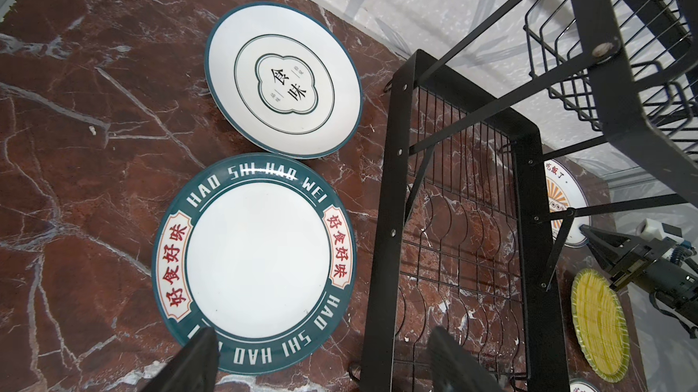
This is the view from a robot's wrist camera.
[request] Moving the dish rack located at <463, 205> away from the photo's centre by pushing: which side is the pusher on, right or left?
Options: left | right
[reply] left
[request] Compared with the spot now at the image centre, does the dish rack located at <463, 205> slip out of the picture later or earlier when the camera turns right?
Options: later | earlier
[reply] later
